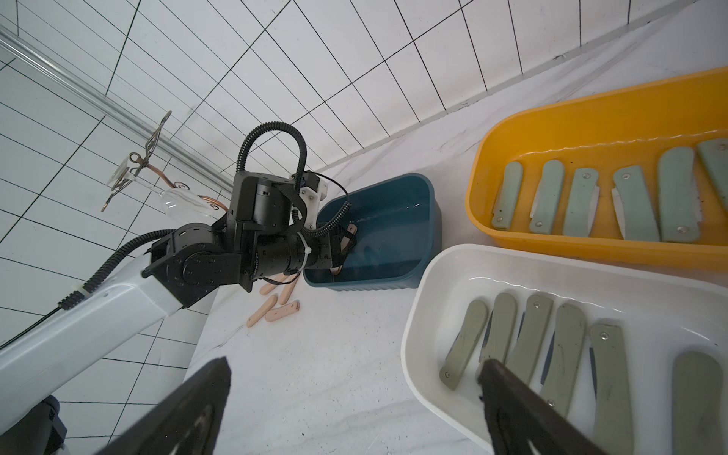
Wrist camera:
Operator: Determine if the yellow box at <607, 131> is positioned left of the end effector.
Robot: Nope
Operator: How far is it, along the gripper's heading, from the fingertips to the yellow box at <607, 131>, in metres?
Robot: Roughly 0.245 metres
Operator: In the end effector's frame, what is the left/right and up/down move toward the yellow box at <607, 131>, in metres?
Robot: Right 0.288 metres / up 0.050 metres
